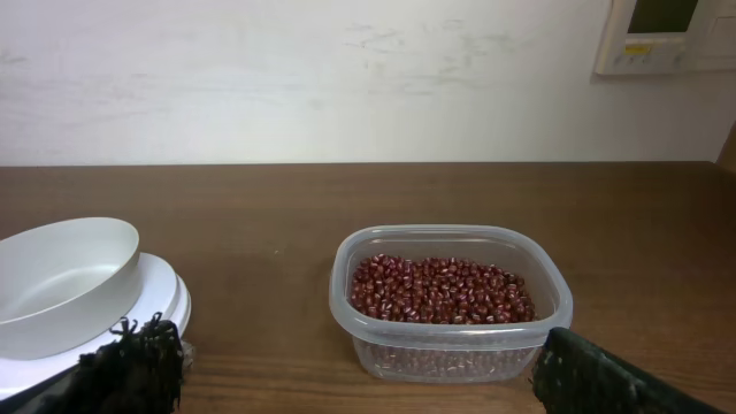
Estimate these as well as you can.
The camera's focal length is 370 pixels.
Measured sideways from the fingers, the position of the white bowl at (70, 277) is 25.3 centimetres to the left.
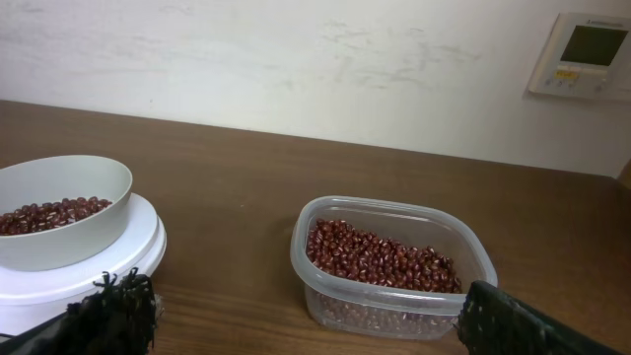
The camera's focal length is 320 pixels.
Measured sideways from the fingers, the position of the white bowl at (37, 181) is 26.0 centimetres to the left.
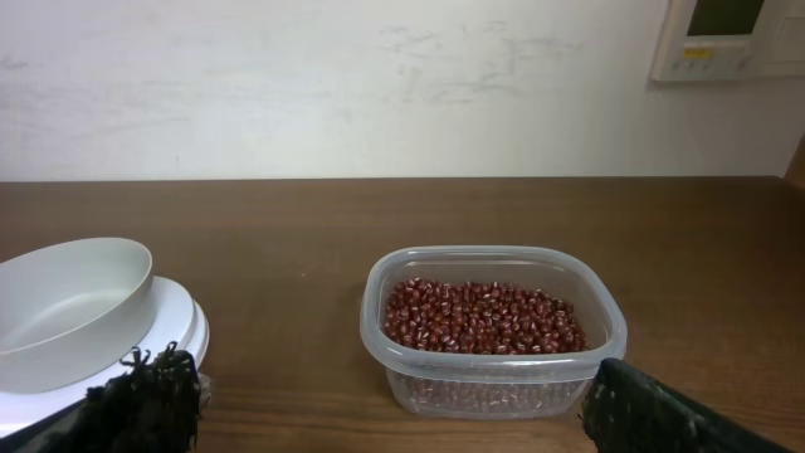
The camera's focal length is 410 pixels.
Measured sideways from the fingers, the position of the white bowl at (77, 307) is 25.2 centimetres to the left.
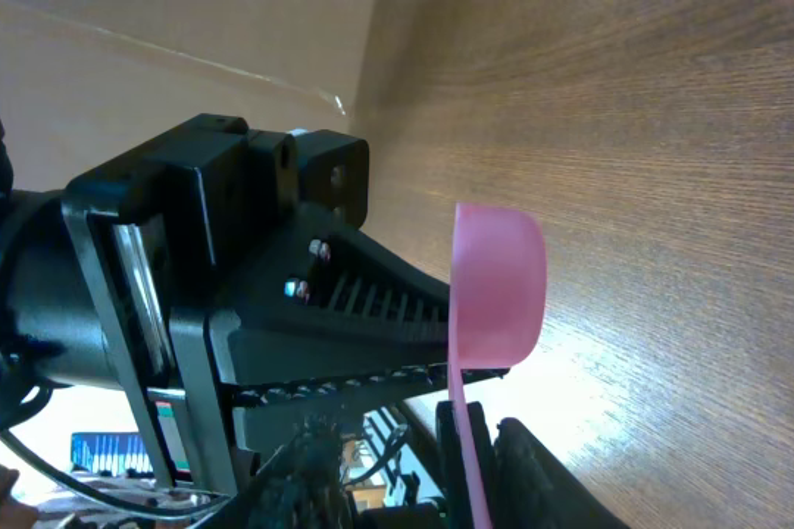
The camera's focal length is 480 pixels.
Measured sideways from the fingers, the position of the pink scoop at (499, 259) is 1.9 centimetres to the right.
